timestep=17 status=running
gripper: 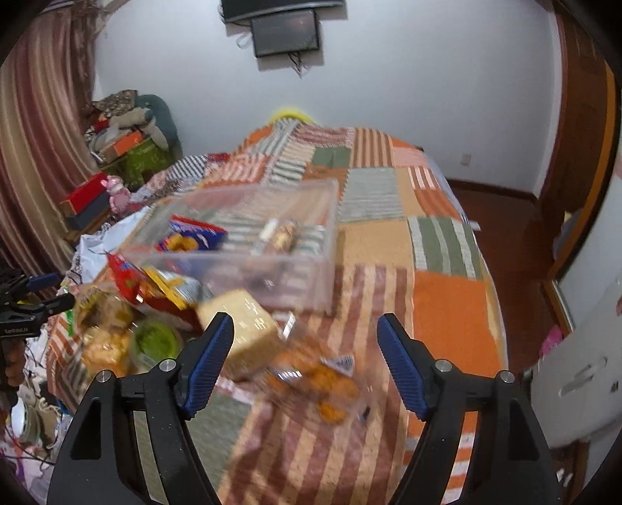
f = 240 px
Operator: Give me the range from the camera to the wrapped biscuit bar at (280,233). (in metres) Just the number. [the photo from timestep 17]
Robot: 0.309
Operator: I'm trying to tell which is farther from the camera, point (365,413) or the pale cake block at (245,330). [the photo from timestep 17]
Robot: pale cake block at (245,330)
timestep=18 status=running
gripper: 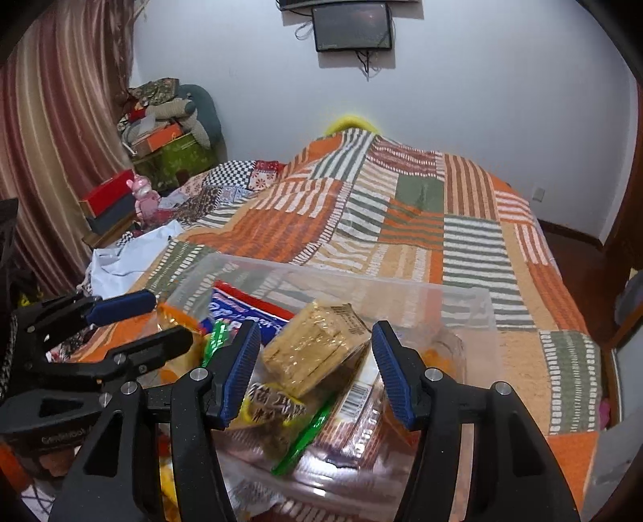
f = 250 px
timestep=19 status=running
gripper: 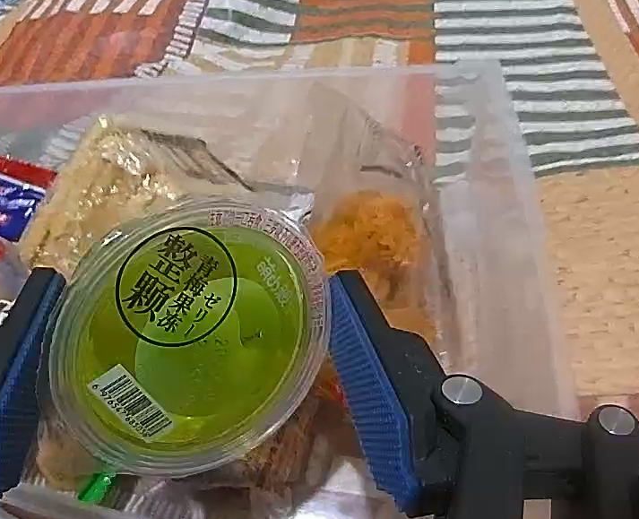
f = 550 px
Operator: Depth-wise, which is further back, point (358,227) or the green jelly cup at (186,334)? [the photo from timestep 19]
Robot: point (358,227)
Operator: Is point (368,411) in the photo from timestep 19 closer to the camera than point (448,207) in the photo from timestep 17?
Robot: yes
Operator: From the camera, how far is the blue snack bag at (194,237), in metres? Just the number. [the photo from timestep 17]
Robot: 0.296
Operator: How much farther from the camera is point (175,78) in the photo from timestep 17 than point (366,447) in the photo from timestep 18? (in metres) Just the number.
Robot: 1.055
